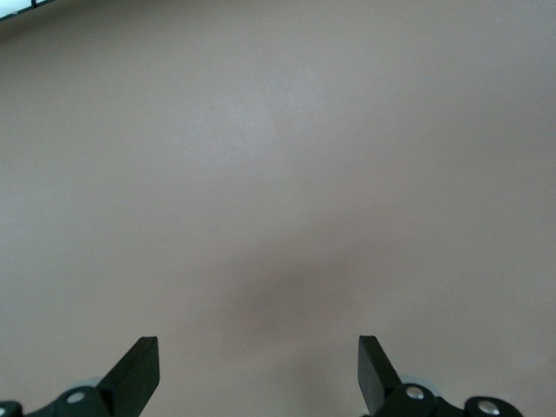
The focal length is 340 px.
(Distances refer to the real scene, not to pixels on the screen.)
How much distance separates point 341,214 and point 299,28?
323 millimetres

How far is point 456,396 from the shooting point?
65.0 centimetres

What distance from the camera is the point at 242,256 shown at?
0.618m

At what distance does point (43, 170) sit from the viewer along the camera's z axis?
23.54 inches

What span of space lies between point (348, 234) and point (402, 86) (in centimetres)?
27.2

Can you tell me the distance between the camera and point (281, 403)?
2.156 ft

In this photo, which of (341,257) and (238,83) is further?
(341,257)

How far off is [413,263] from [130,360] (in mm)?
573

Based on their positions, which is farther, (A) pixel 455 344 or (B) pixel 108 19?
(A) pixel 455 344

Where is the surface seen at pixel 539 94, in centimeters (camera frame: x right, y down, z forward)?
(45.1, -19.7, 57.8)

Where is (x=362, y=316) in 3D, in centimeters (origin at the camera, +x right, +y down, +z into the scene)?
(16.0, 20.4, 63.3)

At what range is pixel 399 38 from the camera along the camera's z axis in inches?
22.35

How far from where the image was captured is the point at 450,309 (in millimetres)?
629

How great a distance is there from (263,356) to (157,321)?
21.2 centimetres

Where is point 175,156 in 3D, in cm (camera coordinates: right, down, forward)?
(-17.9, -9.1, 59.5)

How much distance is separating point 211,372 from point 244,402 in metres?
0.090

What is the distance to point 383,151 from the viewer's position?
1.944 feet

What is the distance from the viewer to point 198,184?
0.601 metres

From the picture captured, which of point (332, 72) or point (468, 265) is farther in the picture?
point (468, 265)

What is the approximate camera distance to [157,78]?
0.577 meters

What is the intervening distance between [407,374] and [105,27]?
0.827 m
